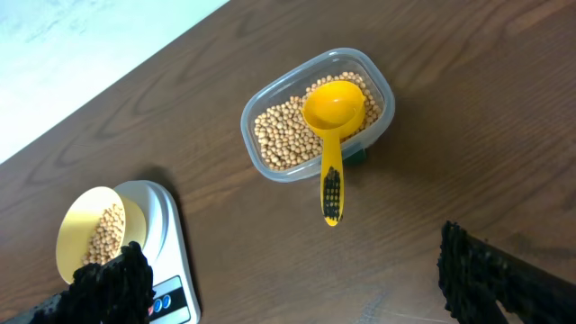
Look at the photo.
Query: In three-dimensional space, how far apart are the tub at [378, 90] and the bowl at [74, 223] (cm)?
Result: Around 41.7cm.
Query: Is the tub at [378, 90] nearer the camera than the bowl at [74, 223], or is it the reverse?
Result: Should be the tub.
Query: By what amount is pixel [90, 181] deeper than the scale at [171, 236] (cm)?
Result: About 13.2cm.
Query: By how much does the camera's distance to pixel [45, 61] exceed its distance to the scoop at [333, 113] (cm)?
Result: 18.4cm behind.
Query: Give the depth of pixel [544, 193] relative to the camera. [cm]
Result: Around 26.9cm.
